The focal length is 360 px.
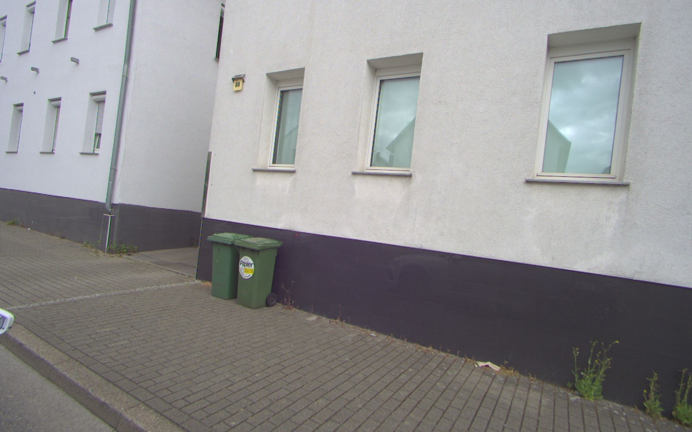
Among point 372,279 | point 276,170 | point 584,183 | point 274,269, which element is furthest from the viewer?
point 276,170

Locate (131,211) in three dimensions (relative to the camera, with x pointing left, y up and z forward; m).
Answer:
(4.84, 0.30, 7.97)

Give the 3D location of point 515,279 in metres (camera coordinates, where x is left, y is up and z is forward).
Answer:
(-1.76, -0.54, 3.72)

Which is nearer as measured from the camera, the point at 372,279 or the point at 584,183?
the point at 584,183

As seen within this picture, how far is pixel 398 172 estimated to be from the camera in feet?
15.5

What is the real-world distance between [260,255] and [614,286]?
3955 mm

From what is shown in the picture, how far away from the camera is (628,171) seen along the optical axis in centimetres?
333

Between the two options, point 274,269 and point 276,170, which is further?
point 276,170

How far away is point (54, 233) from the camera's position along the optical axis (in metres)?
9.08

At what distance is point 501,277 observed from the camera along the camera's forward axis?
12.4 feet

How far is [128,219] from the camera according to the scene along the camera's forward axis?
26.0 feet

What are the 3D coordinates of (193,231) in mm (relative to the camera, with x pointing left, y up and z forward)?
(4069, -141, 9408)

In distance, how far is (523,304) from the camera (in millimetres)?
3695

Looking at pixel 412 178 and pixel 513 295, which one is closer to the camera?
pixel 513 295

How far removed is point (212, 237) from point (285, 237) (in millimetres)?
1533

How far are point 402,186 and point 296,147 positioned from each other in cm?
208

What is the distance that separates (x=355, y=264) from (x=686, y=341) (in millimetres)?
3256

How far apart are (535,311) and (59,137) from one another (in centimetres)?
1139

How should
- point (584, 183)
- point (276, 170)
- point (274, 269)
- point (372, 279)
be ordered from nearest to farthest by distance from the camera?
point (584, 183) → point (372, 279) → point (274, 269) → point (276, 170)

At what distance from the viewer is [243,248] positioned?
4.90 meters

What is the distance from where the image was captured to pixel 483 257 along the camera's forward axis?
3.92 metres

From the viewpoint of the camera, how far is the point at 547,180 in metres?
3.88

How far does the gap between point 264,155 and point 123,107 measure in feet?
13.9
